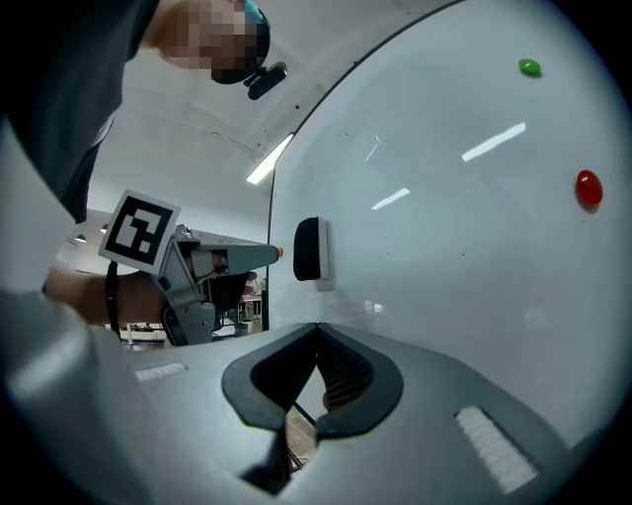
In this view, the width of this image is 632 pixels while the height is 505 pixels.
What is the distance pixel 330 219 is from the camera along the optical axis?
26.9 centimetres

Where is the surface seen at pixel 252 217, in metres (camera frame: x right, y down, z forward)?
(-1.659, -0.812, 3.524)

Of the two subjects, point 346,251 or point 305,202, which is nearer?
point 346,251

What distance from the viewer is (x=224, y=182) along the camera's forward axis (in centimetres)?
304.0

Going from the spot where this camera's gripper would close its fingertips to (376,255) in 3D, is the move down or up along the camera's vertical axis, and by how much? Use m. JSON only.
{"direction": "up", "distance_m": 0.045}

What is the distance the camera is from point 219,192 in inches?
117.63

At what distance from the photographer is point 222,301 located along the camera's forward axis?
0.571ft

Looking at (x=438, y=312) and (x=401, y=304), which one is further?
(x=401, y=304)

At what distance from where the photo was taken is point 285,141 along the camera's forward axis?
1.558m

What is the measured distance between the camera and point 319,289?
273 millimetres

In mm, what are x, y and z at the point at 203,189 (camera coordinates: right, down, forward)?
(-2597, -1362, 2761)

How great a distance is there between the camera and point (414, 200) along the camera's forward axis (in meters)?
0.151

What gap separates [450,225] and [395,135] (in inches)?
5.99

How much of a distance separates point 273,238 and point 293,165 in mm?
257

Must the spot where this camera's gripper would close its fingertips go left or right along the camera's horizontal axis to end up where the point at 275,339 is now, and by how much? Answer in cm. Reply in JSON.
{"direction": "left", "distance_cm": 1.8}

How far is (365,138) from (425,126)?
0.337ft

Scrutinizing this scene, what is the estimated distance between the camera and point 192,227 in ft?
8.819

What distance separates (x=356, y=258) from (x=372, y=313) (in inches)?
3.09

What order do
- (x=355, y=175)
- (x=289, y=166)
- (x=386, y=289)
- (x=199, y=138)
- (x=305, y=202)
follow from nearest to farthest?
(x=386, y=289)
(x=355, y=175)
(x=305, y=202)
(x=289, y=166)
(x=199, y=138)

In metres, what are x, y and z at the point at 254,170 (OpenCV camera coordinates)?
(-0.970, -1.211, 2.003)

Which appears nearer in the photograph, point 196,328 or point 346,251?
point 196,328

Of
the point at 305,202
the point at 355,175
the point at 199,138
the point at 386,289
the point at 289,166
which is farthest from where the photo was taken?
the point at 199,138

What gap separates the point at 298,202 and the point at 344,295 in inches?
10.43

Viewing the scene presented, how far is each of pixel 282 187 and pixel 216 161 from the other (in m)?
3.230

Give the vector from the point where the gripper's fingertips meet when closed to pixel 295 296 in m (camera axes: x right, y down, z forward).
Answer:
(-0.046, 0.059, 0.236)

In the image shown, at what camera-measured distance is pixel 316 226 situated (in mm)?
255

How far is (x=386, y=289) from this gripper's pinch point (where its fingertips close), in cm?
11.0
